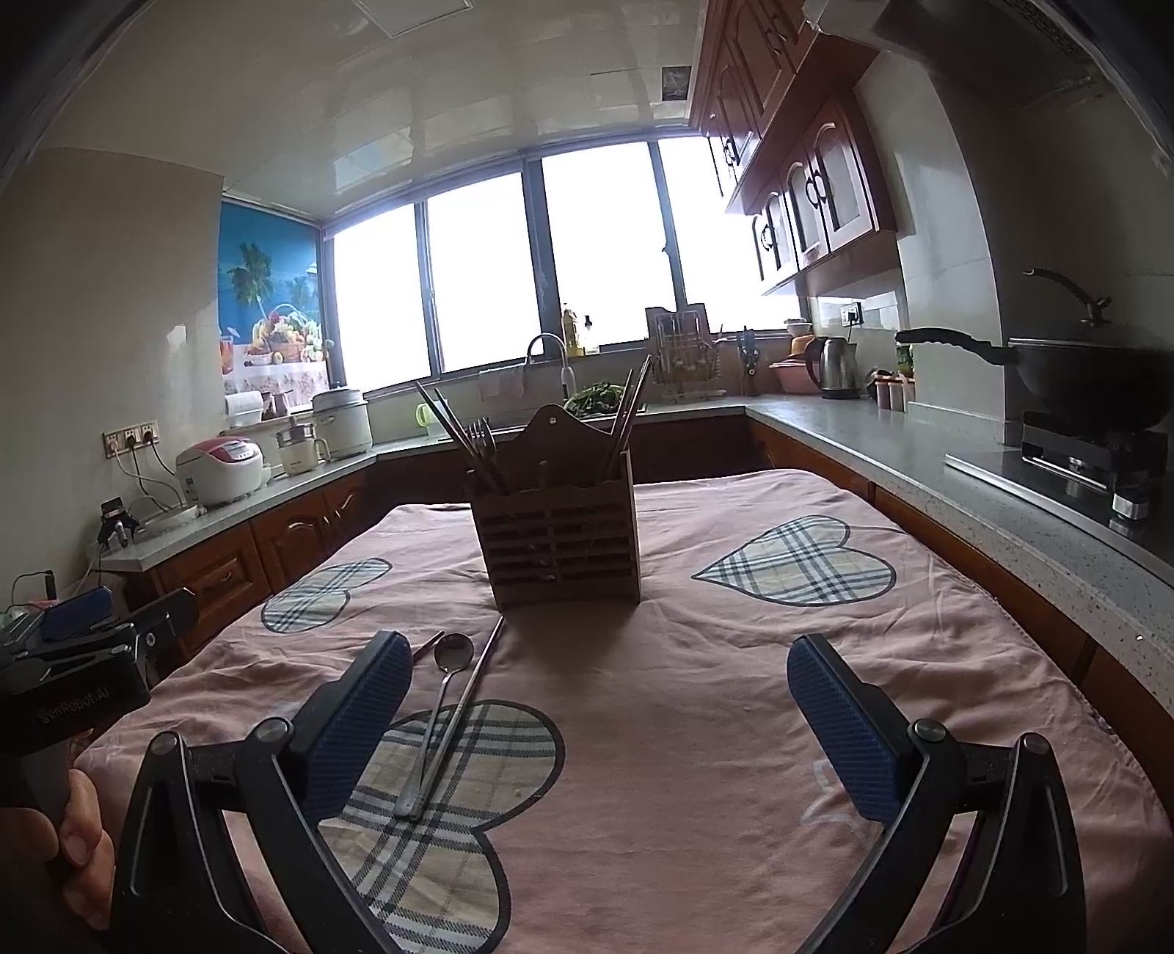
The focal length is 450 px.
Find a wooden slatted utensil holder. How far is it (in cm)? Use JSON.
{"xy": [560, 538], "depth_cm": 40.1}
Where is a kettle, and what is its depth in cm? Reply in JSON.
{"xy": [829, 359], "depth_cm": 138.9}
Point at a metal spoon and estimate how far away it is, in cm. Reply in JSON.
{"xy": [454, 647], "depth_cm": 35.2}
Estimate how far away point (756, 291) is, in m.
1.913
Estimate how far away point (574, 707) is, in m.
0.275
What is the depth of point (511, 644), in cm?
36.0
